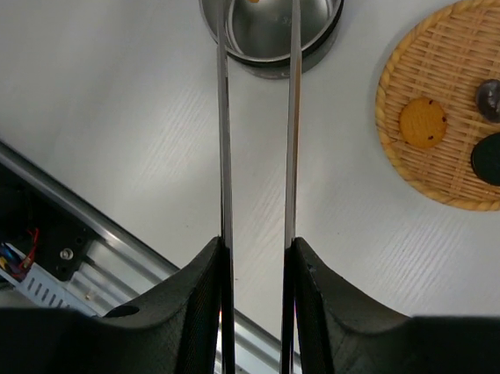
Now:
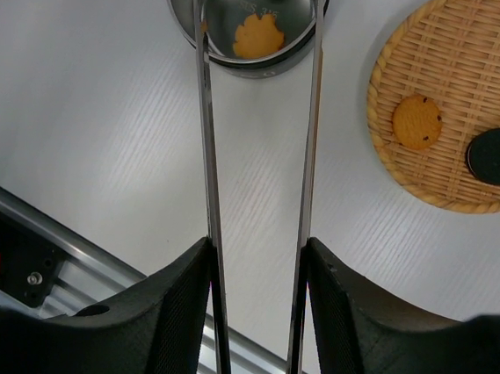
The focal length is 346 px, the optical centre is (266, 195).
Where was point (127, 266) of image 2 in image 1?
[149, 248]
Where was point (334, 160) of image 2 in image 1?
[344, 156]
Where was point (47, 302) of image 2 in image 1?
[75, 277]
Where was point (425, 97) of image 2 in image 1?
[431, 100]
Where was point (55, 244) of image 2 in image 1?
[87, 224]
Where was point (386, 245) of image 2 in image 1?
[391, 240]
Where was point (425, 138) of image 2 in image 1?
[430, 137]
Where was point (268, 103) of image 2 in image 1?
[285, 102]
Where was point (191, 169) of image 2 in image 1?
[212, 161]
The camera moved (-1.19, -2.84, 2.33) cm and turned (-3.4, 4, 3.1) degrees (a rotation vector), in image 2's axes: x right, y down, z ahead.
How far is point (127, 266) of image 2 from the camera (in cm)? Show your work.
Match in image 1: (149, 248)
Lens distortion: small
Corrected for the turn = (149, 248) rotated by (3.4, -4, -3.1) degrees = (125, 235)
Shift in y = 235 - 266 = -31 px
Pixels from centre = 235 - 195 = 40 px
Depth = (focal length · move down - pixels from centre · move ahead) / shift = (346 · (-2.84) - 40 · 2.33) / (-31) = (-982.64 - 93.2) / (-31) = -1075.84 / (-31) = 34.7 cm
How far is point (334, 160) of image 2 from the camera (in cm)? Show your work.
Match in image 1: (344, 156)
Lens distortion: small
Corrected for the turn = (344, 156) rotated by (3.4, -4, -3.1) degrees = (317, 132)
Shift in y = 132 - 160 = -28 px
Pixels from centre = 132 - 195 = -63 px
Depth = (focal length · move down - pixels from centre · move ahead) / shift = (346 · (-2.84) - (-63) · 2.33) / (-28) = (-982.64 - (-146.79)) / (-28) = -835.85 / (-28) = 29.9 cm
